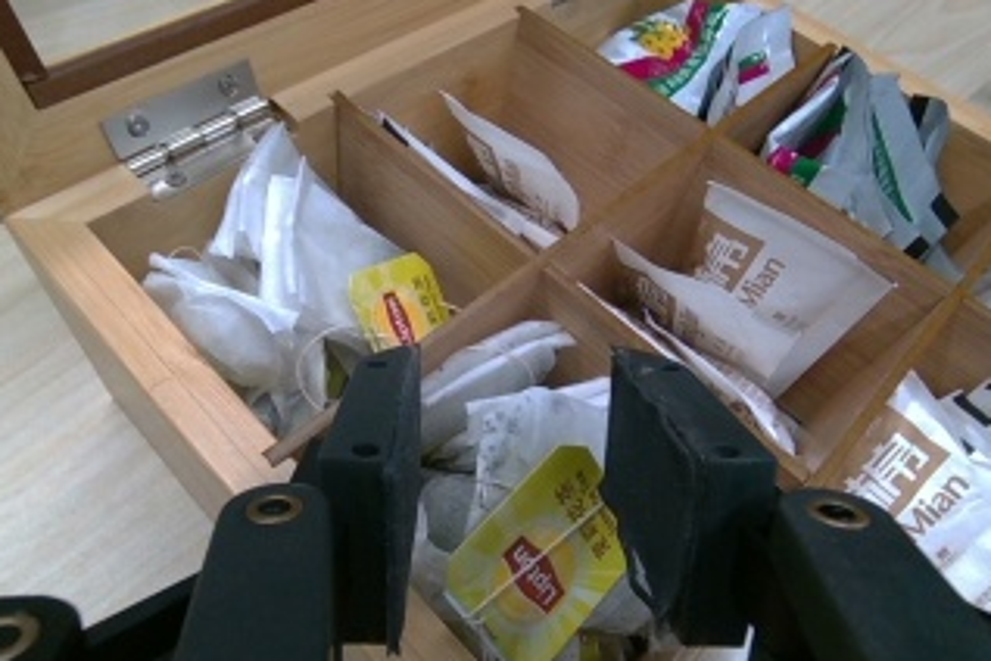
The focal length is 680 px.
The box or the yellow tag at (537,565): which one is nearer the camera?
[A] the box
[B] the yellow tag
B

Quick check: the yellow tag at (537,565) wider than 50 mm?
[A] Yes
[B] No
B

